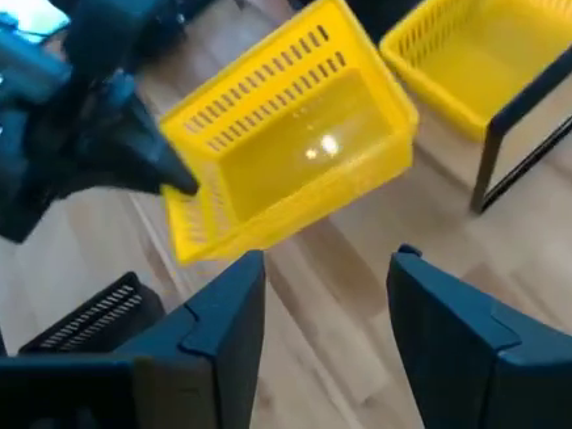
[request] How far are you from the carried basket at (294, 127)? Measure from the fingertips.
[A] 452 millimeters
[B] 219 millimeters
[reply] [B] 219 millimeters
